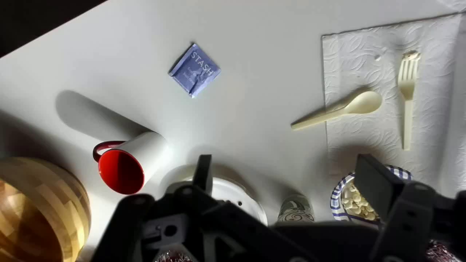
### I'm about to grab the blue sachet seen at [194, 71]. How wide is it?
about 7.3 centimetres

### I want to know how far the blue sachet seen at [194, 71] is from the camera.
about 47.4 centimetres

